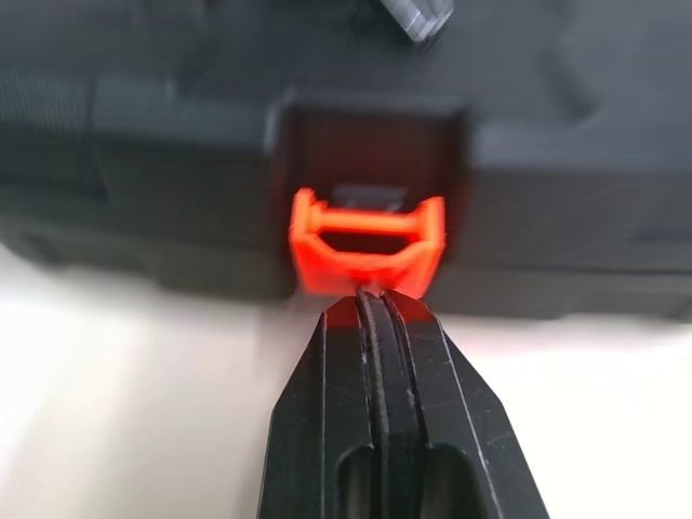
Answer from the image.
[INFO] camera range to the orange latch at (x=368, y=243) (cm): 8.6
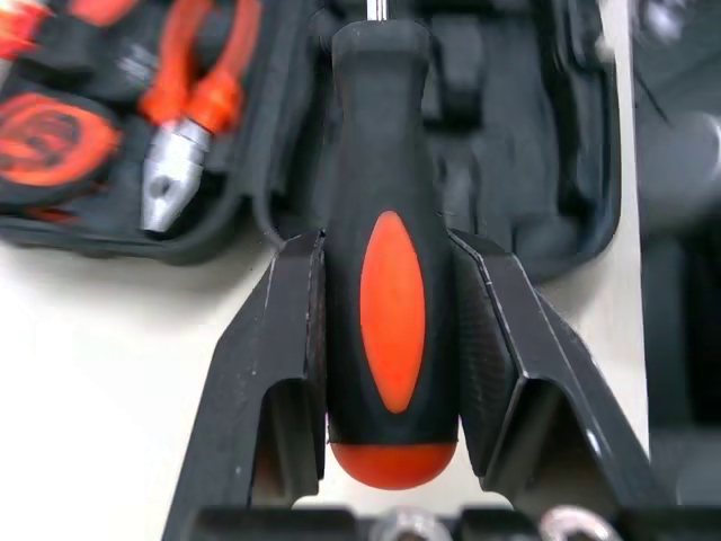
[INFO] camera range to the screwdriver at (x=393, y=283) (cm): 7.1
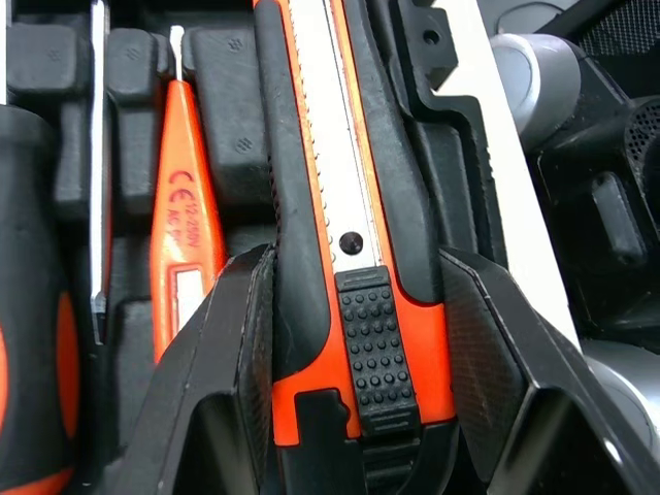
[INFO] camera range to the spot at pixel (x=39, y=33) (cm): 10.3
